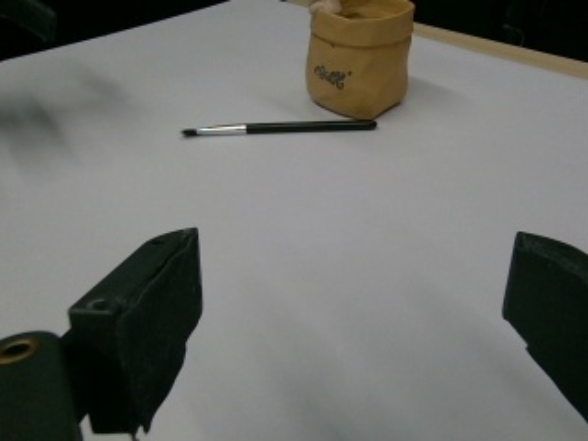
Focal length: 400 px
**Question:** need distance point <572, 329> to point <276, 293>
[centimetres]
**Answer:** 14.3

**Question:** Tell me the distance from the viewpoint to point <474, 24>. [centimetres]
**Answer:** 135.6

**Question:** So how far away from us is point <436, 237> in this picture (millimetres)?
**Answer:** 218

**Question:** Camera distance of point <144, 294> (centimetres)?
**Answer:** 7.0

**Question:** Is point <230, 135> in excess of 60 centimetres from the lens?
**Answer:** no

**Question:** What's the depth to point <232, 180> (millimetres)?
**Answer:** 276

